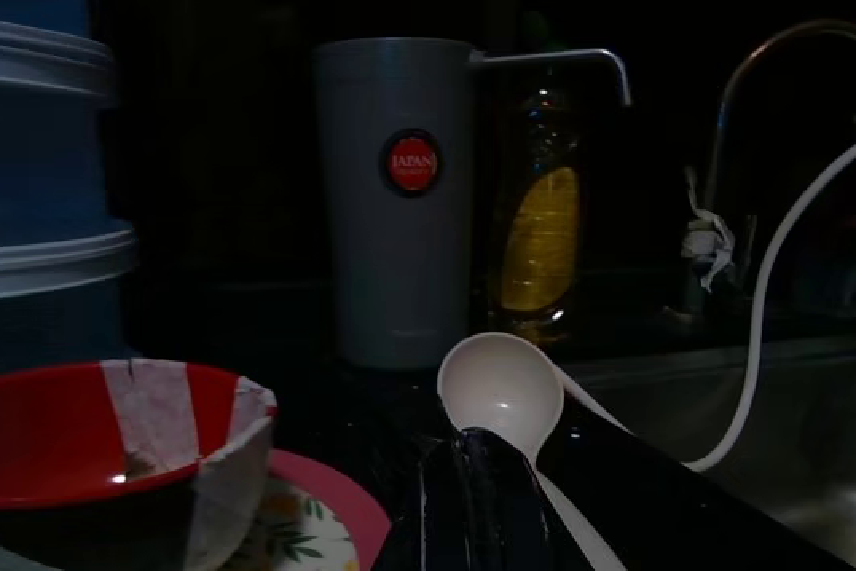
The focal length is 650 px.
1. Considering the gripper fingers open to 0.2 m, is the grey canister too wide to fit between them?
Nope
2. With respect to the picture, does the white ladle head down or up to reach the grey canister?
Up
